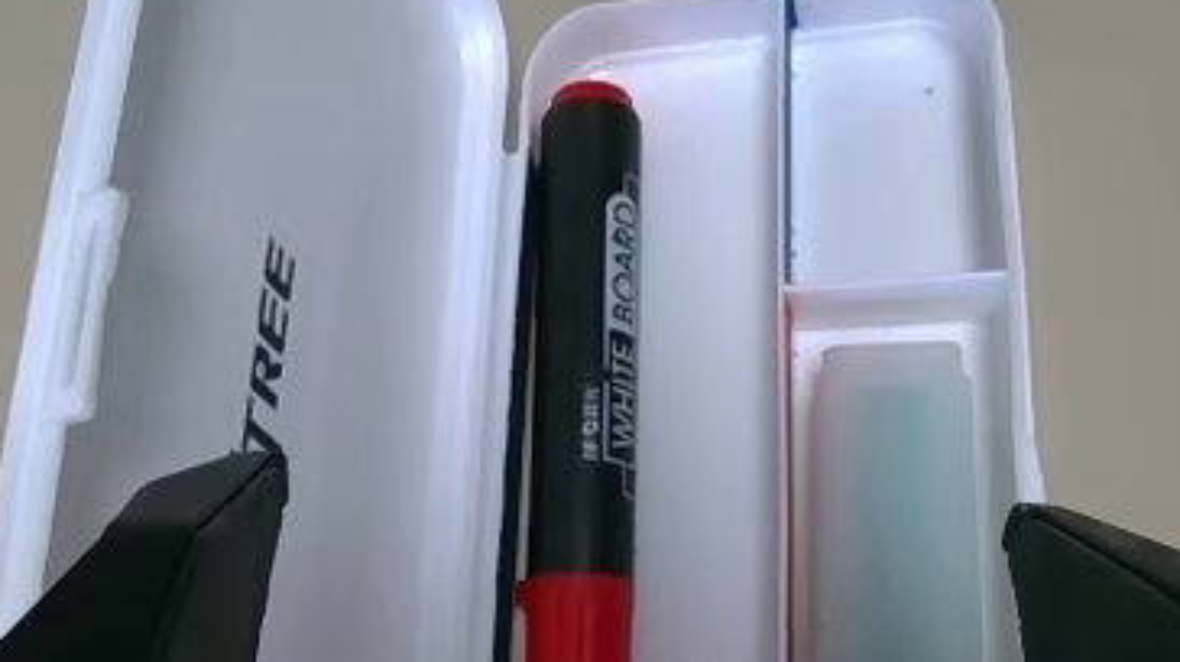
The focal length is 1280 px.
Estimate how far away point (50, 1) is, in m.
0.30
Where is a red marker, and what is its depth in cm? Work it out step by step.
Pixel: (572, 595)
Opposite edges: (534, 431), (638, 434)
Size in the image = sqrt((638 - 534)**2 + (434 - 431)**2) = 104 px
Actual size ~ 1.7 cm
Distance = focal length * actual size / size in the image = 1280 * 1.7 / 104 = 20.9 cm
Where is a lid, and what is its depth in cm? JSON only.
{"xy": [277, 238], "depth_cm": 18.7}
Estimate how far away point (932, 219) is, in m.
0.22
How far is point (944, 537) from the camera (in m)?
0.20
